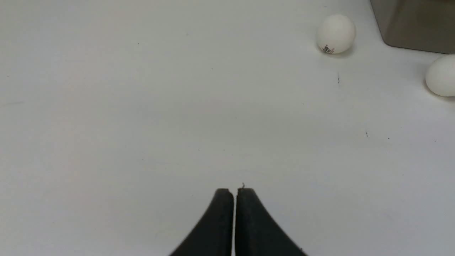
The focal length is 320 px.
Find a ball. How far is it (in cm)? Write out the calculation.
Location: (335, 38)
Edges: (317, 33), (356, 33)
Span in the image = 356 - 317 = 39 px
Actual span ≈ 3.8 cm
Depth = focal length × actual span / span in the image = 320 × 3.8 / 39 = 31.2 cm
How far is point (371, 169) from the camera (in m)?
0.262
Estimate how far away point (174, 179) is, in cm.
24.0
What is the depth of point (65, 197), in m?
0.224
